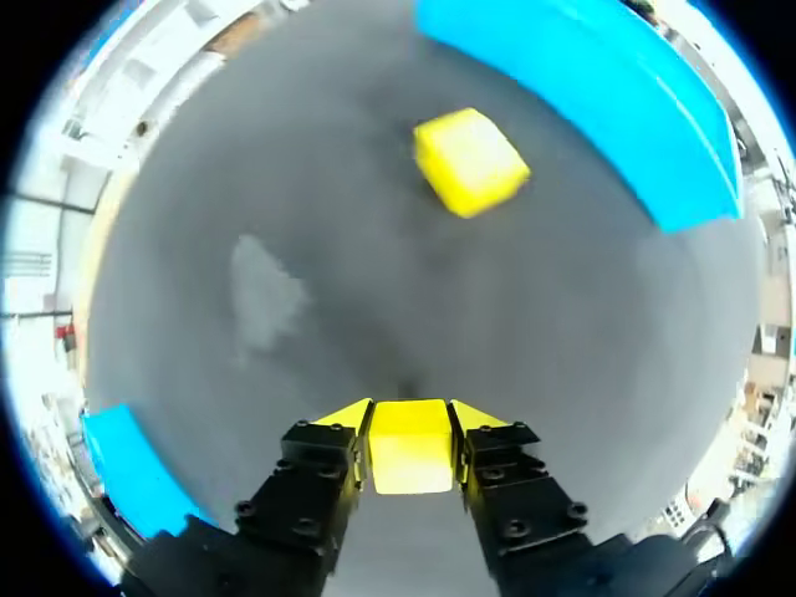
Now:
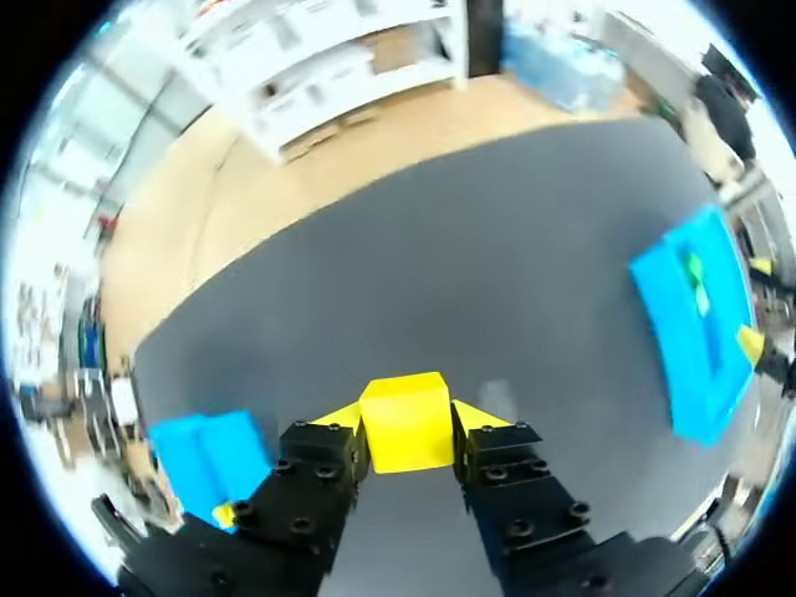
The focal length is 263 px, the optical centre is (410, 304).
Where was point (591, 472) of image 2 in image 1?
[524, 344]
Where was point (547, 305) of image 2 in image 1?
[296, 119]
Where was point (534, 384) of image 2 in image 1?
[300, 216]
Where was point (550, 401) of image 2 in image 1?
[338, 228]
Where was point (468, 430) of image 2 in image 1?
on the gripper
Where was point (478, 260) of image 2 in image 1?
[217, 133]
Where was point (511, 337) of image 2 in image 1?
[254, 176]
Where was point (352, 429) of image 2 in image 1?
on the gripper
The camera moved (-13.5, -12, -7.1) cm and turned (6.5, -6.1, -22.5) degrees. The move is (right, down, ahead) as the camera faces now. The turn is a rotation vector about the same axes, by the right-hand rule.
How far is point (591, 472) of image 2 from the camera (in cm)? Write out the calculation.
Match in image 1: (524, 344)
Lens distortion: too large to triangulate
Estimated depth: about 18.1 cm
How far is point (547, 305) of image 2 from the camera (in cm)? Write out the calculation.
Match in image 1: (296, 119)
Lens distortion: too large to triangulate
Estimated depth: about 21.3 cm
